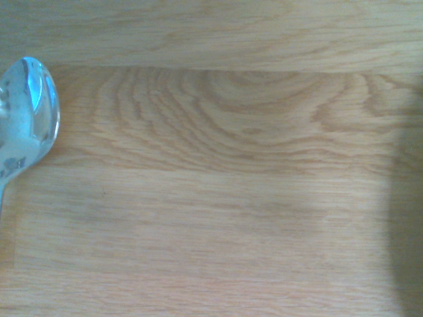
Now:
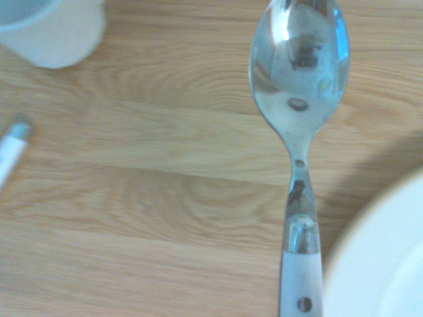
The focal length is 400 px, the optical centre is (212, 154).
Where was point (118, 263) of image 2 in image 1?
[88, 205]
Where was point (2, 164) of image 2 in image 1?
out of view
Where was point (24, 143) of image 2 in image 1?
out of view
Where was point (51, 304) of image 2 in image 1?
out of view
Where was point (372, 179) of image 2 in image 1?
out of view
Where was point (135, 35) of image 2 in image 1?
out of view
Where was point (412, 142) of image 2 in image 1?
out of view
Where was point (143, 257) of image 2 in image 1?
[123, 195]
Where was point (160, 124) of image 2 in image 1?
out of view
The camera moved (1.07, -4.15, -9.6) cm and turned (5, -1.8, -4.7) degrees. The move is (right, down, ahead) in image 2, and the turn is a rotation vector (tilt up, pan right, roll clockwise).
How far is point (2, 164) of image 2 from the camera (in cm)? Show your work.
Same point in image 1: out of view, so can't triangulate
Estimated depth: about 29.1 cm
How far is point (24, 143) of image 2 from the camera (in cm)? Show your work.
Same point in image 1: out of view, so can't triangulate
Estimated depth: about 30.4 cm
